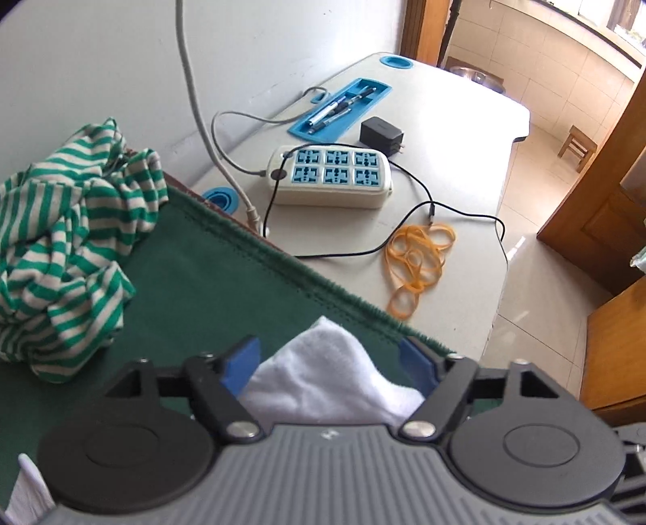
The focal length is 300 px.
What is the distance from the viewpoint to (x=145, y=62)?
259 millimetres

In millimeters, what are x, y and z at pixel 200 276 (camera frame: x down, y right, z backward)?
(5, -98, -206)

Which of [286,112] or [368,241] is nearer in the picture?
[368,241]

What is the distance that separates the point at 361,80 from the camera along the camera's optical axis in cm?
59.0

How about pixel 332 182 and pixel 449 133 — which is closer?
pixel 332 182

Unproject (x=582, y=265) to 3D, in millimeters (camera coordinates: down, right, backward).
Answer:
(-20, 1226, -1082)

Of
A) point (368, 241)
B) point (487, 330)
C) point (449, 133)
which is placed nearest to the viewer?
point (487, 330)

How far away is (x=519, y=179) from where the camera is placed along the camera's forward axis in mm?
1410

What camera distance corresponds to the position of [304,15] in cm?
41.9

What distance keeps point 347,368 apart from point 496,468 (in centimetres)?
10.7

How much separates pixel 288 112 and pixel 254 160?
0.508 ft

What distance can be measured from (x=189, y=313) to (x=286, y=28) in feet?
1.724

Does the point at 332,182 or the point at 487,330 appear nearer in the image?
the point at 487,330

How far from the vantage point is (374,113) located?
20.56 inches

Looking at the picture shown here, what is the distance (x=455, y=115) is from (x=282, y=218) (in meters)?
0.447

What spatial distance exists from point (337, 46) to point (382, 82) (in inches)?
5.46

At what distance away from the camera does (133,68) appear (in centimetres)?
25.1

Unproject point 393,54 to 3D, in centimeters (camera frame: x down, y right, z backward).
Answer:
(-69.2, 19.7, -76.3)

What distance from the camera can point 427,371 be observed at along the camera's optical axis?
10.2 centimetres

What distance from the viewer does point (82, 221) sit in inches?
7.12

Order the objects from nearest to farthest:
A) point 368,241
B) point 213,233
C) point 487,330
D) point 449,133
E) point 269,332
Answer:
point 269,332, point 213,233, point 487,330, point 368,241, point 449,133

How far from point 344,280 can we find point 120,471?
0.319 metres

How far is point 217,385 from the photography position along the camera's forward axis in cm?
7.2
